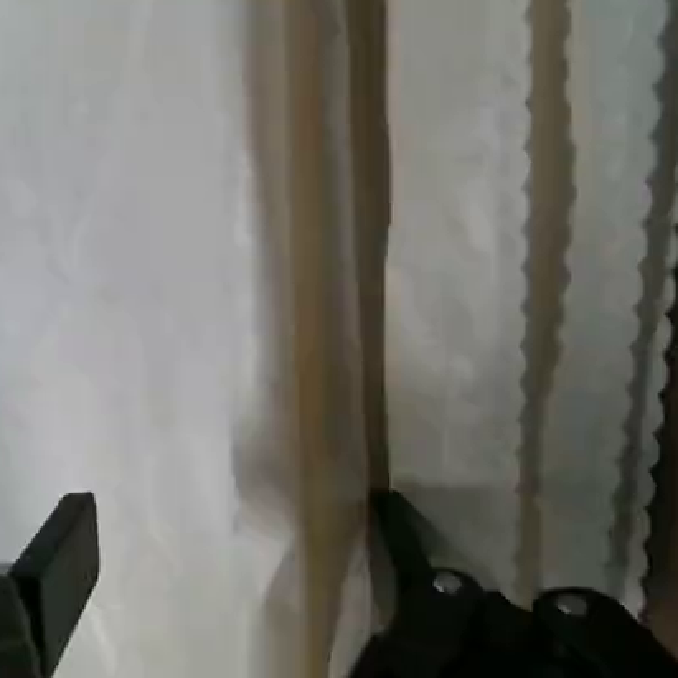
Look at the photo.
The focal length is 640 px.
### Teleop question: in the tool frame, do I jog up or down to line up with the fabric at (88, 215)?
Up.

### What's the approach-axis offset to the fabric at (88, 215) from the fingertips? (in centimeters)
Around 6.8 centimeters.

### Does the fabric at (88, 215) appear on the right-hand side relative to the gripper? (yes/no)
No.

